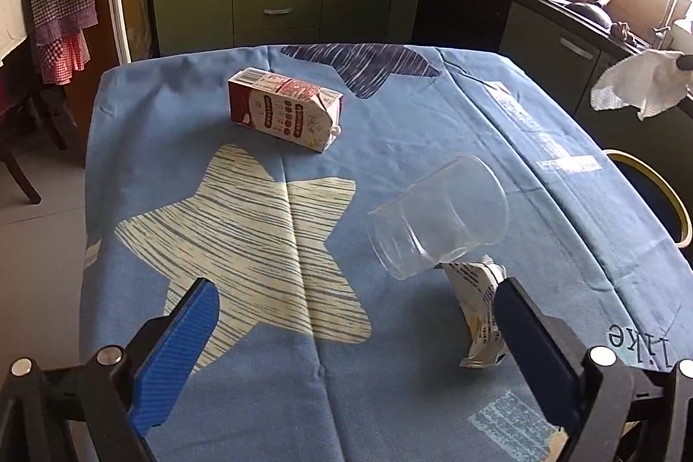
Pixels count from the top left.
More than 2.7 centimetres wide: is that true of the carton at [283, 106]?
yes
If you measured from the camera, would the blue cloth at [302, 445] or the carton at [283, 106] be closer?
the blue cloth
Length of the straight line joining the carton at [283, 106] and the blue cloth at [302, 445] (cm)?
28.2 centimetres
